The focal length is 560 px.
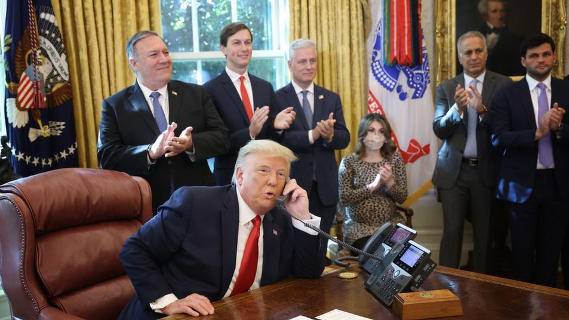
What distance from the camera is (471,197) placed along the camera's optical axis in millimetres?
4144

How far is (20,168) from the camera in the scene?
361cm

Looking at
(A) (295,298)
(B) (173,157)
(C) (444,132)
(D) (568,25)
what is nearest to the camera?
(A) (295,298)

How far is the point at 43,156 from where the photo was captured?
368cm

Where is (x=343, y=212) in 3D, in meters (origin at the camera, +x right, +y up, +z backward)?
(0.46, -0.41, -4.38)

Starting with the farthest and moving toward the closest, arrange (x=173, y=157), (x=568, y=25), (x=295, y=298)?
1. (x=568, y=25)
2. (x=173, y=157)
3. (x=295, y=298)

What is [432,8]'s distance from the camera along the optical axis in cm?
488

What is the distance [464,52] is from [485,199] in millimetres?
1070

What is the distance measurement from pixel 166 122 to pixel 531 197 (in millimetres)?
2404

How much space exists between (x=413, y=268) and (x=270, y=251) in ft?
1.90

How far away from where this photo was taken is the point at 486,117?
155 inches

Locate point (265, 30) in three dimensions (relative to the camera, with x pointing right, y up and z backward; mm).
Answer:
(-162, 1133, -4923)

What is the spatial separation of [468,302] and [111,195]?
59.0 inches

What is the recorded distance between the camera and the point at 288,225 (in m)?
2.35

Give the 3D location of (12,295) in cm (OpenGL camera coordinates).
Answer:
(-106, -53, -220)

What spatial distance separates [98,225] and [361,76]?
3020mm

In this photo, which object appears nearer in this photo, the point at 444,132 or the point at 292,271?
the point at 292,271

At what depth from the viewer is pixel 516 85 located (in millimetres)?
3806

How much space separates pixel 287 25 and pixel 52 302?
3.23 meters

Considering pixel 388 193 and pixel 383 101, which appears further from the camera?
pixel 383 101

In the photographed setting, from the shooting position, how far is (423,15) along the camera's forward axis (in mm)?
4898

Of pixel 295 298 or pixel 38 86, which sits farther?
pixel 38 86

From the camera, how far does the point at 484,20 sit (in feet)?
15.5
